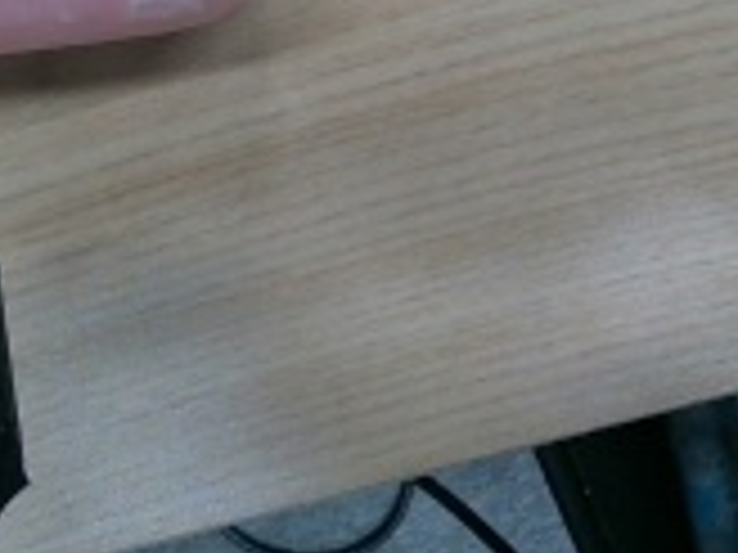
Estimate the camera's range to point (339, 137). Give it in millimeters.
110 mm
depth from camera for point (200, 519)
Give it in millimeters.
128 mm
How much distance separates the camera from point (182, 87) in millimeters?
108 mm
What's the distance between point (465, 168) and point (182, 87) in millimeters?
33 mm
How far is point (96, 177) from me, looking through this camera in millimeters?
111 mm
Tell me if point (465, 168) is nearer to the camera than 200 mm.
yes
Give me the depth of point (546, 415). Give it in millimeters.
123 mm
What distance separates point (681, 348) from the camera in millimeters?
120 mm
